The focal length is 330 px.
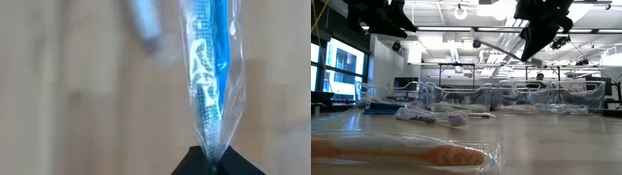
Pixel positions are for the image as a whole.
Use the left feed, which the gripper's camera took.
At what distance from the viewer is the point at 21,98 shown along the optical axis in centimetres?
23.6

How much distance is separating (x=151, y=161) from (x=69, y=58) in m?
0.097

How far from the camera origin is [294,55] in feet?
0.898

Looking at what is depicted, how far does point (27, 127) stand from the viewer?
23.2 cm

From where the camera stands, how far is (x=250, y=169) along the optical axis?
0.081 meters

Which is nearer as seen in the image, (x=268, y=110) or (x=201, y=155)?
(x=201, y=155)

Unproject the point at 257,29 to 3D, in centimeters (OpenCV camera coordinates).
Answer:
(8.7, -4.9, 27.4)

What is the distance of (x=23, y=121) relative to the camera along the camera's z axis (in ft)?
0.764

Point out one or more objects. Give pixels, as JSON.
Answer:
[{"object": "blue toothbrush", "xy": [209, 42]}]

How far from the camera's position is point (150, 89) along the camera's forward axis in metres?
0.250

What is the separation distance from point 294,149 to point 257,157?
34mm

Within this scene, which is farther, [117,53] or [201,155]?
[117,53]

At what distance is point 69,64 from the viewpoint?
246mm

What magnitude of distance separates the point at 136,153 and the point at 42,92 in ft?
0.261

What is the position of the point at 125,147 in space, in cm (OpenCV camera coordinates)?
(-2.1, 4.4, 23.9)

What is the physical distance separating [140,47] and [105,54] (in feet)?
0.092

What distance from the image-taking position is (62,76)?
9.58 inches

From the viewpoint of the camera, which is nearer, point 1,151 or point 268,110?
point 1,151
